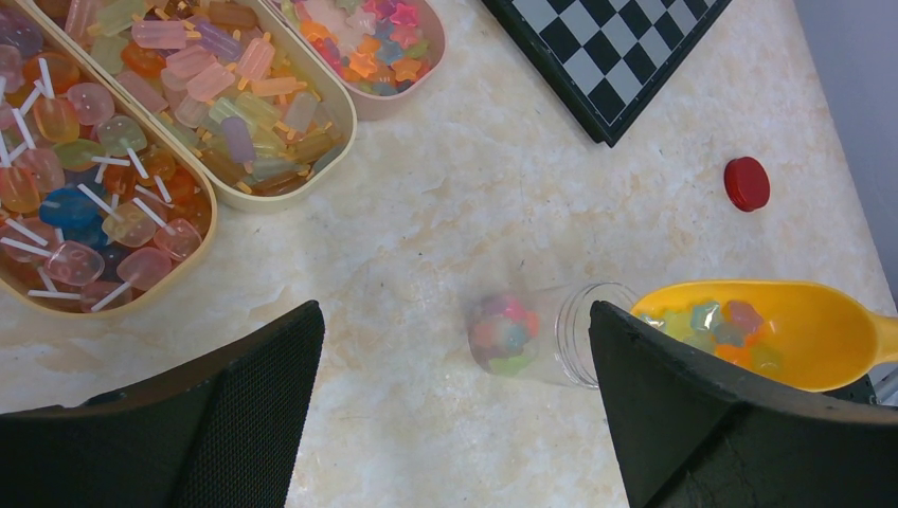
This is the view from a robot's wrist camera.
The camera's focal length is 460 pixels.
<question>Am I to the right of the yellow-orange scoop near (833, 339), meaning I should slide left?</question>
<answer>no</answer>
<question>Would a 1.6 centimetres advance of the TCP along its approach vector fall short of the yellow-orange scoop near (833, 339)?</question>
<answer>yes</answer>
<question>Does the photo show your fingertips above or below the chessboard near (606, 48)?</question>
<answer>below</answer>
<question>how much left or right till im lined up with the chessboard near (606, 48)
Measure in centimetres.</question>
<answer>right 14.5 centimetres</answer>
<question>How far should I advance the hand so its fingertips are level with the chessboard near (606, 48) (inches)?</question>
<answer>14.1 inches</answer>
